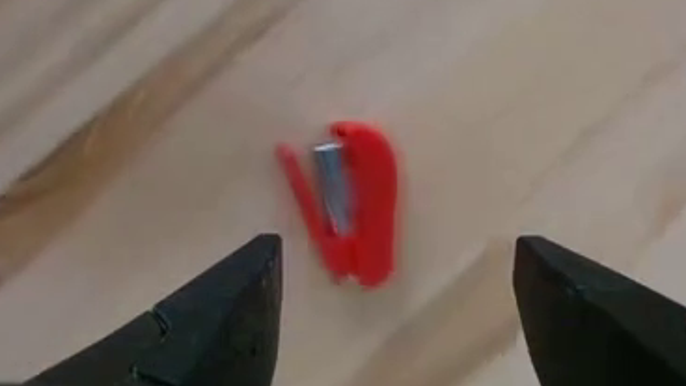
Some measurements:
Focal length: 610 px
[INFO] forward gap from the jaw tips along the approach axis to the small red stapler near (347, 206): 3.2 cm
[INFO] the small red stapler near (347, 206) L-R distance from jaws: left 0.9 cm
